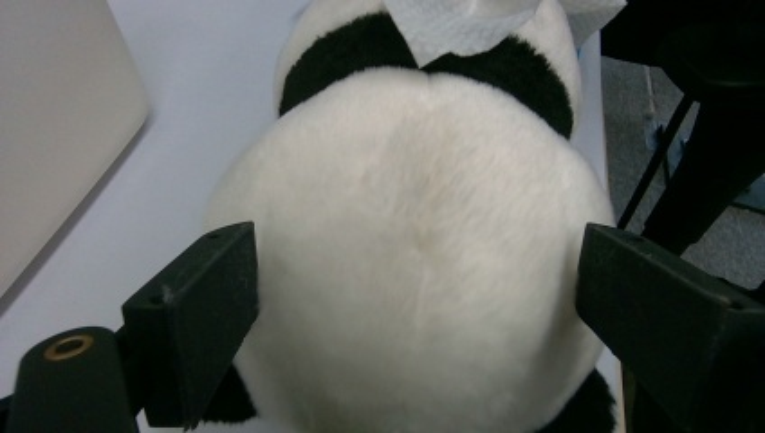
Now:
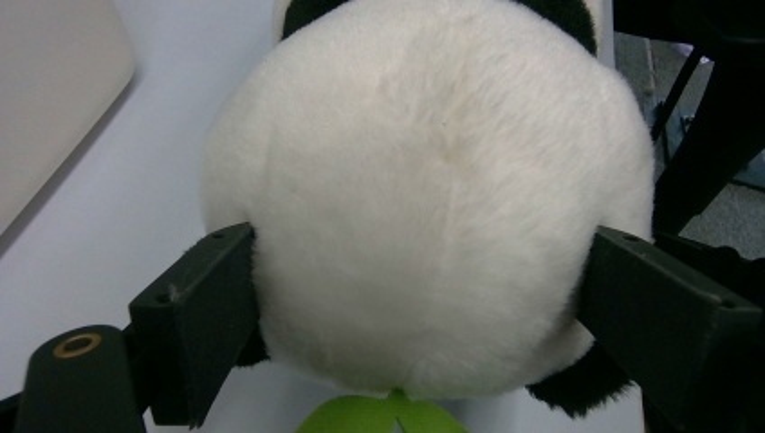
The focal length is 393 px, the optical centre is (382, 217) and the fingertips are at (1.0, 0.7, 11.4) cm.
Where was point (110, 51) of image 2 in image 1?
[127, 98]
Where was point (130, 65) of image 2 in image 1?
[144, 110]
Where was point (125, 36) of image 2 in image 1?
[140, 84]
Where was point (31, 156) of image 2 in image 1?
[54, 195]
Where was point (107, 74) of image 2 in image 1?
[123, 119]
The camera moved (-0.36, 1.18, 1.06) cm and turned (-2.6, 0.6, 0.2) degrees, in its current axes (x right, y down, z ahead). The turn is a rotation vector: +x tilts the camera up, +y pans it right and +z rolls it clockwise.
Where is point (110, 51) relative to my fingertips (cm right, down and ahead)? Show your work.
Match in image 1: (127, 98)
Lens distortion: small
Without the rotation = (127, 98) rotated by (2.6, -0.6, -0.2) degrees = (117, 78)
Parallax in y = 78 - 51 = 27 px
Pixels from centre = 78 - 217 = -139 px
Depth = (focal length · move down - pixels from centre · move ahead) / parallax = (393 · 1.18 - (-139) · 1.06) / 27 = (463.74 - (-147.34)) / 27 = 611.08 / 27 = 22.6 cm
Right of the camera ≈ -15.8 cm
Down from the camera ≈ -9.7 cm
Offset = (right, down, depth) - fingertips = (-15.8, -9.7, 22.6) - (1.0, 0.7, 11.4) = (-16.8, -10.4, 11.2) cm
Would closing now pinch that exact spot? no
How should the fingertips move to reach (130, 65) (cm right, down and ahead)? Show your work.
Match in image 1: (144, 110)
Lens distortion: small
Without the rotation = (144, 110) rotated by (2.6, -0.6, -0.2) degrees = (135, 91)
Parallax in y = 91 - 65 = 26 px
Pixels from centre = 91 - 217 = -126 px
Depth = (focal length · move down - pixels from centre · move ahead) / parallax = (393 · 1.18 - (-126) · 1.06) / 26 = (463.74 - (-133.56)) / 26 = 597.3 / 26 = 23.0 cm
Right of the camera ≈ -14.9 cm
Down from the camera ≈ -9.0 cm
Offset = (right, down, depth) - fingertips = (-14.9, -9.0, 23.0) - (1.0, 0.7, 11.4) = (-15.9, -9.7, 11.6) cm
Would closing now pinch that exact spot? no
